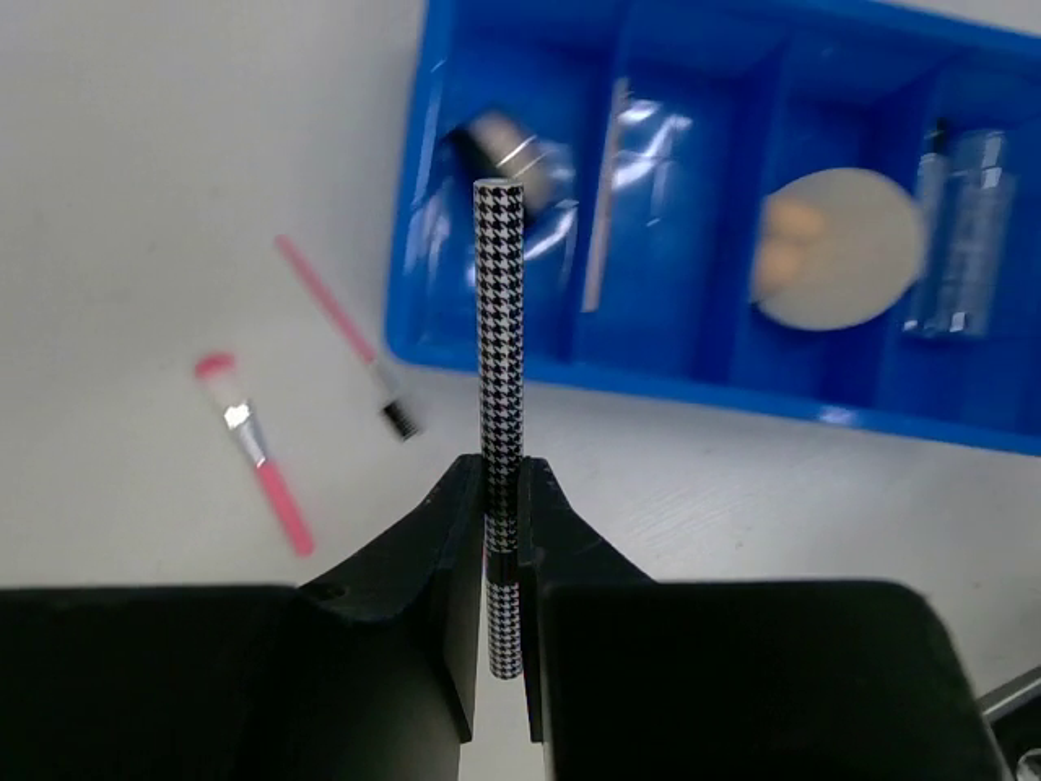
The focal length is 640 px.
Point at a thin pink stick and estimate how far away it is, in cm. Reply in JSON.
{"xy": [283, 243], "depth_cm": 34.7}
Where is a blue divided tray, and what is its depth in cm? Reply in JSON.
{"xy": [757, 93], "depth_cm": 32.9}
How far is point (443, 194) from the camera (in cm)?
34.5
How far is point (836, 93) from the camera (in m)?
0.35
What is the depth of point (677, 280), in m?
0.36
